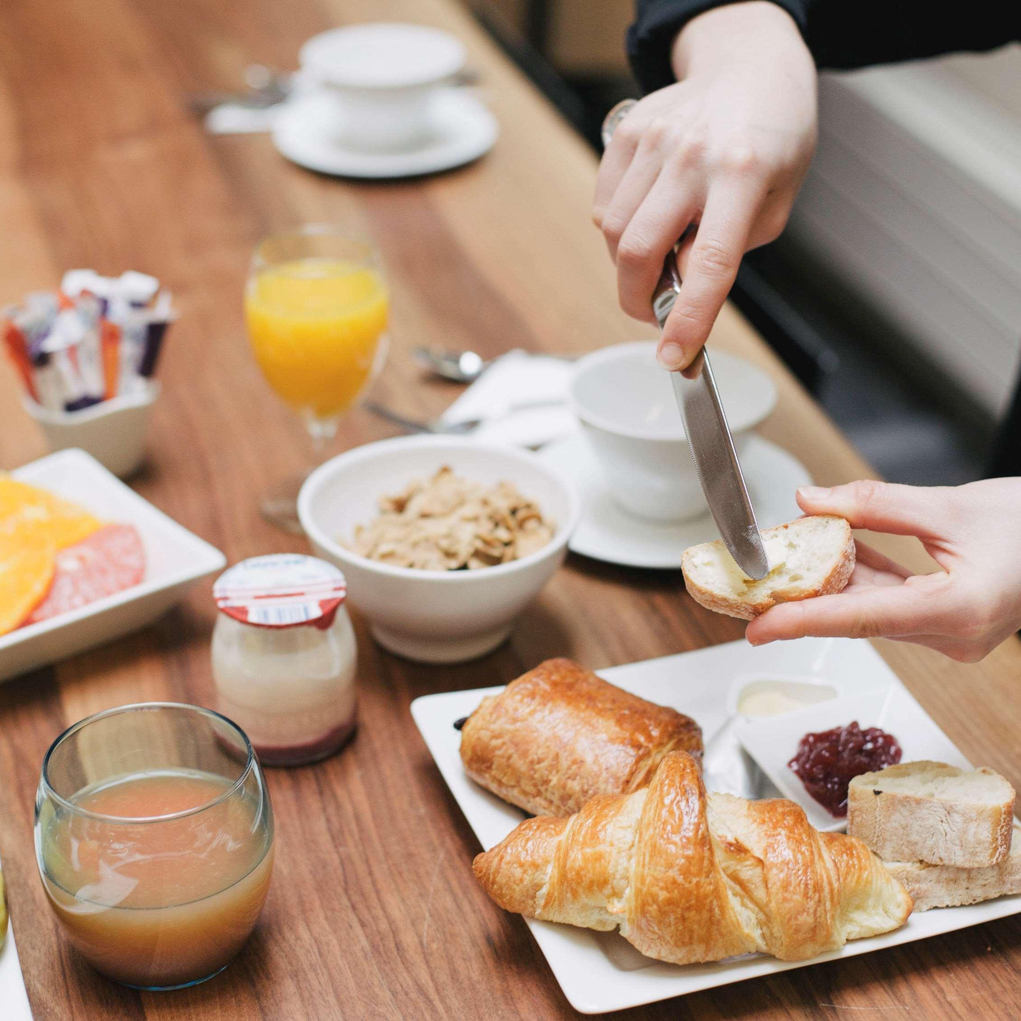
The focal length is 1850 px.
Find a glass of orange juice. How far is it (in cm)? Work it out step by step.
Position in the image: (316, 330)
Edges: (300, 531), (324, 226)
Size in the image = √((324 - 300)² + (531 - 226)²) = 306 px
Real size ≈ 16.0 cm
Distance = focal length × real size / size in the image = 1850 × 16.0 / 306 = 96.7 cm
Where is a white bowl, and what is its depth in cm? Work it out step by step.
Position in the image: (433, 594)
Edges: (297, 498), (545, 583)
Size in the image = √((545 - 297)² + (583 - 498)²) = 262 px
Real size ≈ 12.2 cm
Distance = focal length × real size / size in the image = 1850 × 12.2 / 262 = 86.1 cm
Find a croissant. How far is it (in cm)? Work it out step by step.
Position in the image: (697, 874)
Edges: (481, 854), (910, 899)
Size in the image = √((910 - 481)² + (899 - 854)²) = 431 px
Real size ≈ 16.6 cm
Distance = focal length × real size / size in the image = 1850 × 16.6 / 431 = 71.3 cm
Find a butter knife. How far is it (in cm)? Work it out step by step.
Position in the image: (707, 422)
Edges: (613, 112), (756, 577)
Size in the image = √((756 - 613)² + (577 - 112)²) = 486 px
Real size ≈ 20.4 cm
Distance = focal length × real size / size in the image = 1850 × 20.4 / 486 = 77.7 cm
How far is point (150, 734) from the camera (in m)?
0.726
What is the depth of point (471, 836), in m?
0.784
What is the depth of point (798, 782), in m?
0.789
